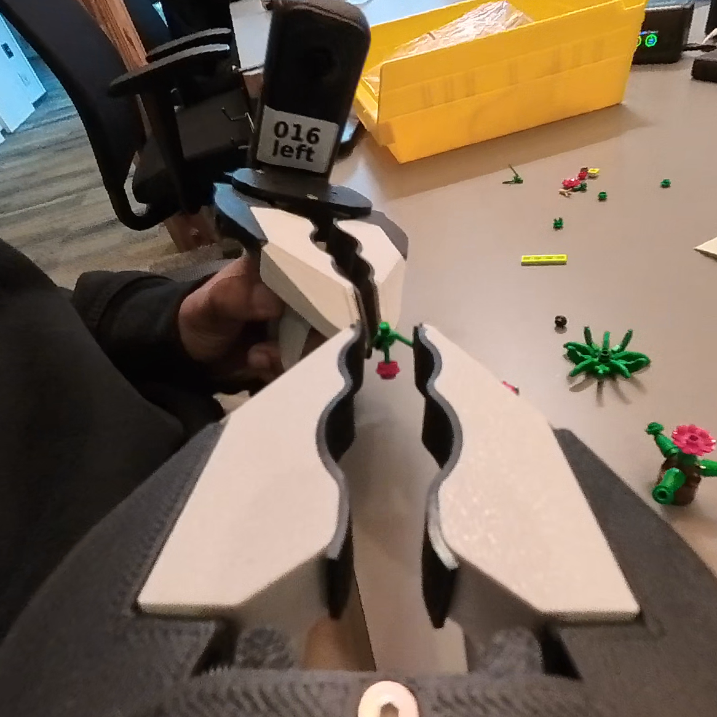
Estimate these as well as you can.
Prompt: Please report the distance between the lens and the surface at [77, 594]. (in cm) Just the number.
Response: 6.7

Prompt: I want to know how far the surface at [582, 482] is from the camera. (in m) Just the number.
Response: 0.079

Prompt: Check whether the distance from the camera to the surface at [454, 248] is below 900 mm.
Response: yes

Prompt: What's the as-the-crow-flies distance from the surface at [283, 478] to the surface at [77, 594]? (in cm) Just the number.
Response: 3.1

